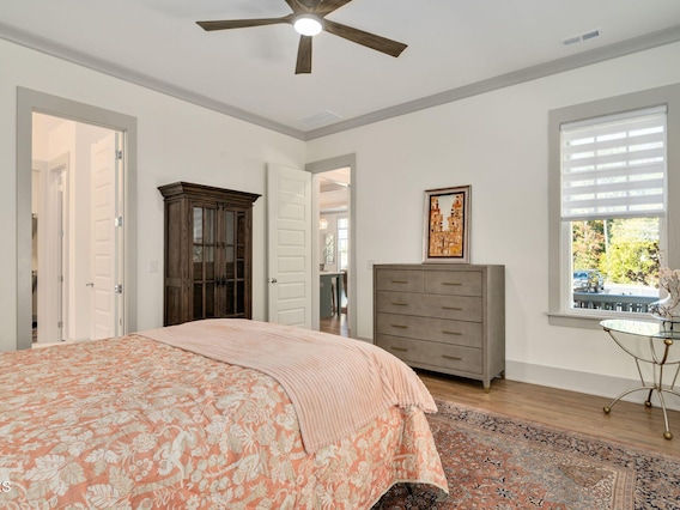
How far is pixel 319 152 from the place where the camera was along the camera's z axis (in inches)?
208

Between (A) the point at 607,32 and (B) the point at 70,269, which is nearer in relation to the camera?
(A) the point at 607,32

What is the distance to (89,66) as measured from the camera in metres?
3.39

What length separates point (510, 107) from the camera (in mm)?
3646

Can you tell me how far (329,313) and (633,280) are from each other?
5.60m

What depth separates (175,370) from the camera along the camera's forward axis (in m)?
1.57

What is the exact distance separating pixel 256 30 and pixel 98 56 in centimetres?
148

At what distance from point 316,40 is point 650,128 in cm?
276

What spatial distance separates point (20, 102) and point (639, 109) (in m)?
4.84

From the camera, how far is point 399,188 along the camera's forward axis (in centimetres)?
445

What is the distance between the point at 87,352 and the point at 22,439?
1050mm

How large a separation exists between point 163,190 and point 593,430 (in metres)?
4.05

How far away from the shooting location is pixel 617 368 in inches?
121

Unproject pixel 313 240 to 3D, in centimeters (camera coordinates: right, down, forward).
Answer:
(-36, -20, 523)

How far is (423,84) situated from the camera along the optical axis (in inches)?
152

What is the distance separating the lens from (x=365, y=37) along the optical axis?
2522mm

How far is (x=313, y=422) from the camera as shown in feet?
4.57

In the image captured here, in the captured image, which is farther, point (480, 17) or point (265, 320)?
point (265, 320)

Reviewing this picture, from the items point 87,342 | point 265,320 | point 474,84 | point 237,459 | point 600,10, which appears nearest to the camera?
point 237,459

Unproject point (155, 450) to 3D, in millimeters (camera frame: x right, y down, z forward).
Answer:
(-495, 526, 1057)

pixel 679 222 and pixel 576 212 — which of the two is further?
pixel 576 212

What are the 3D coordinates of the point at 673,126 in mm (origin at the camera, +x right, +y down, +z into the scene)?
(2538, -979, 2840)

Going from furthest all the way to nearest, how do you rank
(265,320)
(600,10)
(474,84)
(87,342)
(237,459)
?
1. (265,320)
2. (474,84)
3. (600,10)
4. (87,342)
5. (237,459)
